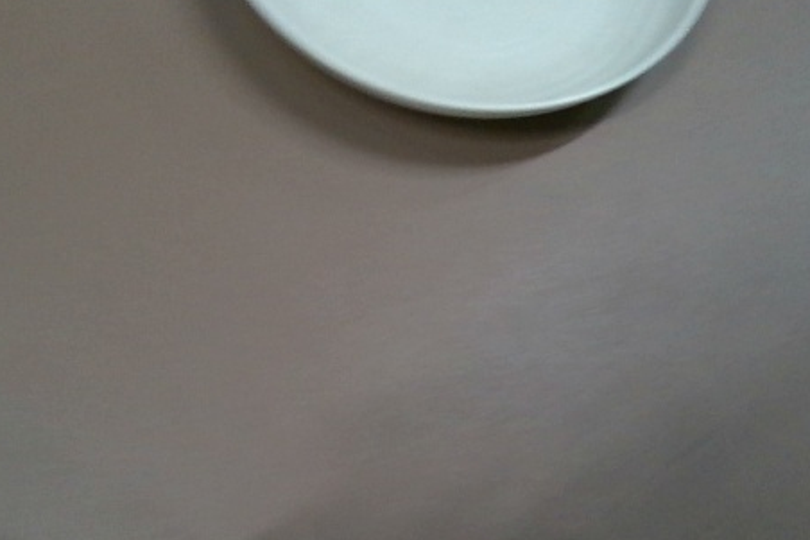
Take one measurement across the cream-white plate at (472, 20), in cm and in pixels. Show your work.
Real span ≈ 16.0 cm
Edges: (266, 19), (696, 19)
Apparent span = 696 - 266 = 430 px
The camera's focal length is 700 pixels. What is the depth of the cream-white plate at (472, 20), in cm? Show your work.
Distance from the camera = focal length × real span / apparent span = 700 × 16.0 / 430 = 26.0 cm
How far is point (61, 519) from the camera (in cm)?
21.4
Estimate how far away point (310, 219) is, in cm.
24.8
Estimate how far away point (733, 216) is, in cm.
27.2
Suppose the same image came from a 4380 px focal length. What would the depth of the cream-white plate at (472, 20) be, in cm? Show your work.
Distance from the camera = focal length × real span / apparent span = 4380 × 16.0 / 430 = 163.0 cm
